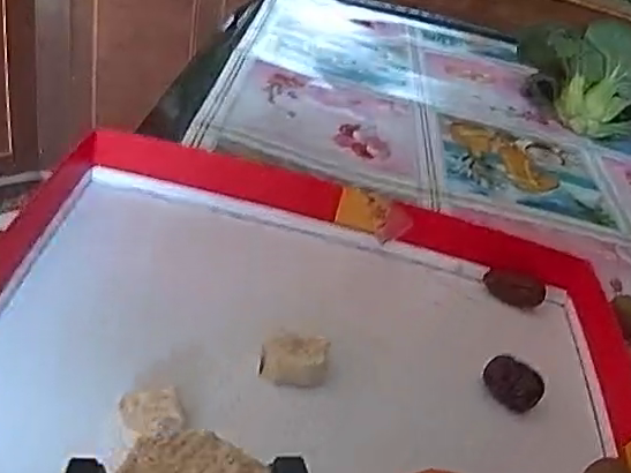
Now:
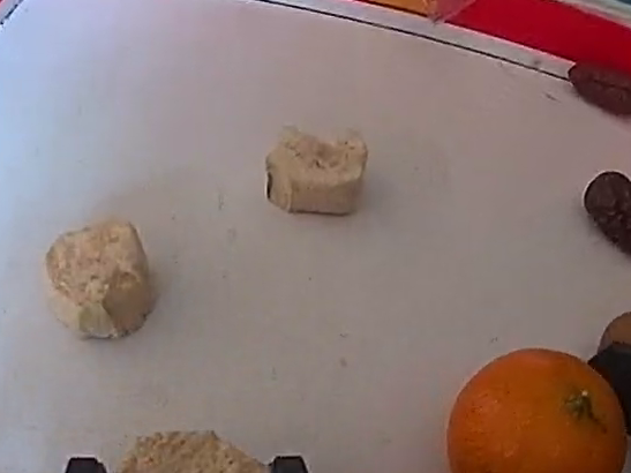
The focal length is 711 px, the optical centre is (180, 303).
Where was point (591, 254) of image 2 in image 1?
[486, 412]
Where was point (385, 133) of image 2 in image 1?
[341, 327]
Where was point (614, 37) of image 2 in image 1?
[521, 247]
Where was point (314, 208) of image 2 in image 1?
[291, 381]
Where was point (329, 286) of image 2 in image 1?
[300, 433]
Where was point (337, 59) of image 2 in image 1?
[308, 270]
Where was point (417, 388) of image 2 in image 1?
out of view
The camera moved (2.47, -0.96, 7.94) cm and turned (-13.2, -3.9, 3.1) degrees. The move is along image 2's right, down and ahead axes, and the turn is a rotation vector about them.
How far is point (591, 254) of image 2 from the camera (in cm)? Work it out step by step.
Match in image 1: (486, 412)
Lens distortion: too large to triangulate
Estimated depth: about 17.3 cm
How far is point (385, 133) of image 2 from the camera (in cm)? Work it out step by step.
Match in image 1: (341, 327)
Lens distortion: too large to triangulate
Estimated depth: about 19.8 cm
